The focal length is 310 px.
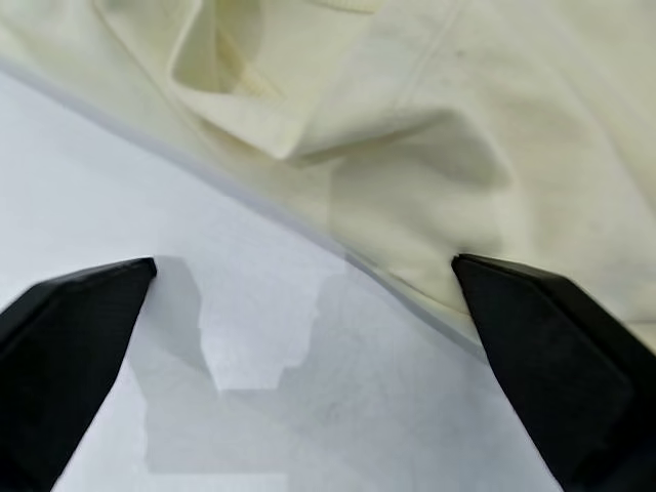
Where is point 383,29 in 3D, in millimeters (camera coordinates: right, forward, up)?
(16, 87, 65)

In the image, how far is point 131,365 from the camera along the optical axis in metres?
0.10

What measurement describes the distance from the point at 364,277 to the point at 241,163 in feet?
0.16

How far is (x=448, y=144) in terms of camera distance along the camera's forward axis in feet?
0.28

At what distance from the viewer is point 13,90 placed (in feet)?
0.35

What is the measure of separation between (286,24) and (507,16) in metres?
0.06

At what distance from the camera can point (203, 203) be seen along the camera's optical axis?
0.337ft

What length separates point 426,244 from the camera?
0.09m

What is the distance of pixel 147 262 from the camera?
0.312 ft

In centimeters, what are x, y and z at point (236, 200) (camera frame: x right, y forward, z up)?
(-2.9, 9.6, 1.9)

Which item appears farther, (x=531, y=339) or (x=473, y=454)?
(x=473, y=454)

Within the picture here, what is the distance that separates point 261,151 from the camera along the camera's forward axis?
0.293 feet

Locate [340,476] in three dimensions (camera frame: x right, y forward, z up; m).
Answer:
(0.004, 0.101, -0.070)

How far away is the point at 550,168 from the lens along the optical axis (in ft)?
0.29

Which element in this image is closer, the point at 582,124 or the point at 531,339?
the point at 531,339

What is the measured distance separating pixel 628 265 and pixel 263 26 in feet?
0.42

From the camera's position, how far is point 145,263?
0.09 meters

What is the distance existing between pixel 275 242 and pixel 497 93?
76 mm

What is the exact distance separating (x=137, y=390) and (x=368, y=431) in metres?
0.08

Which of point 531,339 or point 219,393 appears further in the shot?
point 219,393

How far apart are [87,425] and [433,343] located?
0.09 meters
